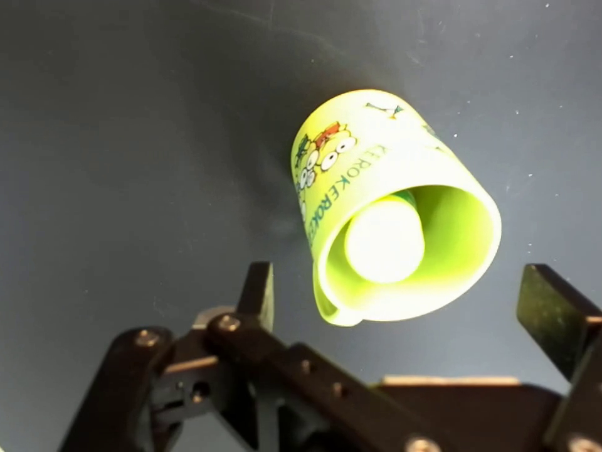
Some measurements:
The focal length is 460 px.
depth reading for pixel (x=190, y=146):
26.4 centimetres
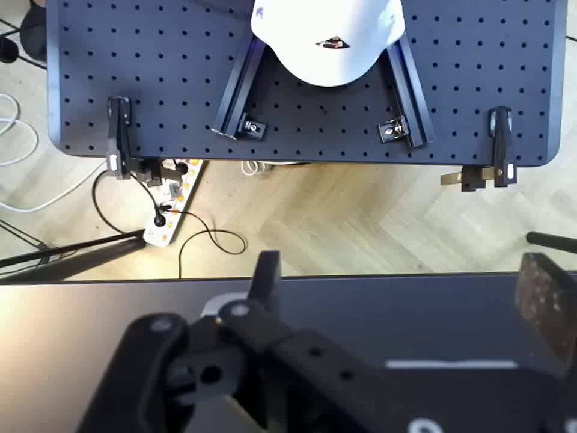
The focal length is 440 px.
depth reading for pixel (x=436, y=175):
141.9 centimetres
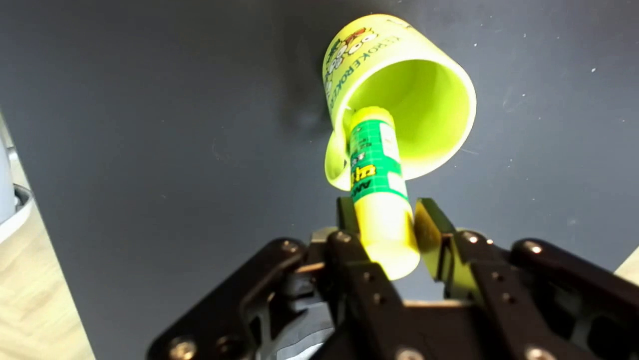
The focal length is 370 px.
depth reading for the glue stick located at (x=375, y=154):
18.9 centimetres
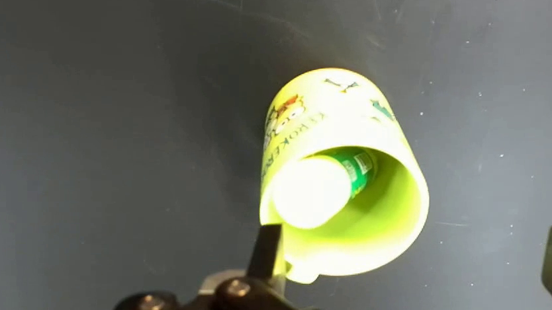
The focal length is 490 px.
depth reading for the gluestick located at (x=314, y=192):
22.0 centimetres
